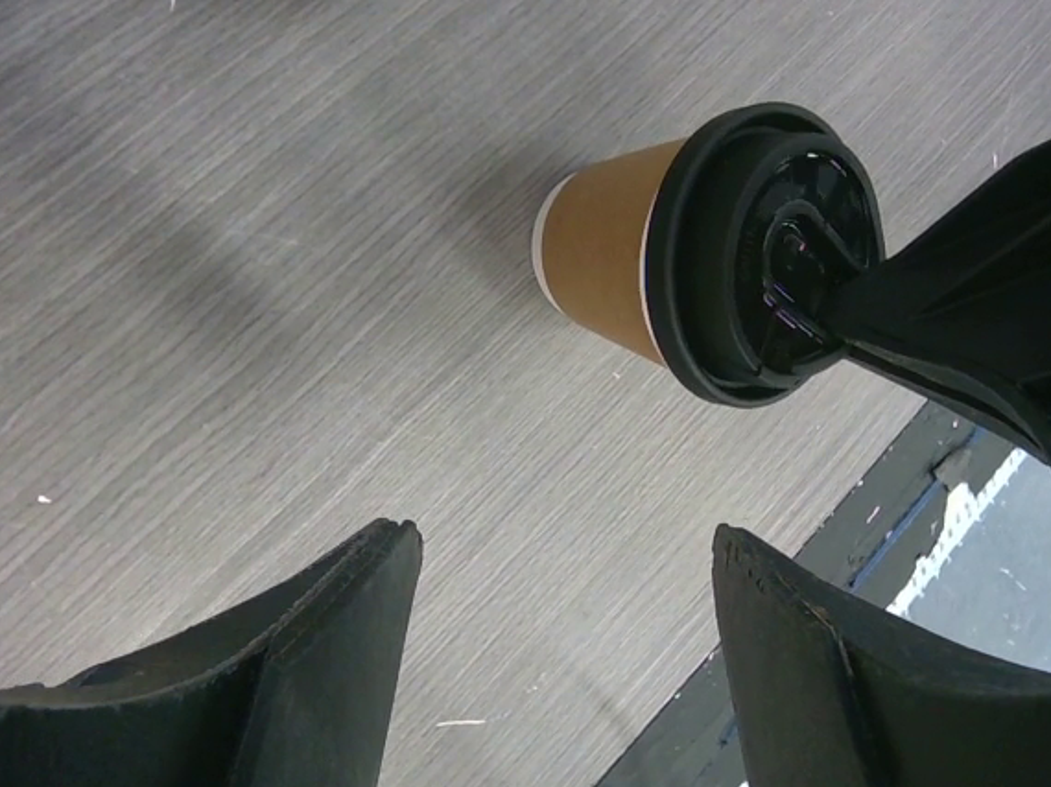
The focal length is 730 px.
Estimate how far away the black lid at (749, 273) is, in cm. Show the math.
Actual size ≈ 8.7 cm
Edges: (698, 394), (816, 117)
Size in pixels = sqrt((816 - 698)^2 + (394 - 117)^2) = 301 px
Depth = focal length * actual size / size in pixels = 730 * 8.7 / 301 = 21.1 cm
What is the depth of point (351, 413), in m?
0.259
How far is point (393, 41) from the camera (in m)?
0.233
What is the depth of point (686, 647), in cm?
39.2
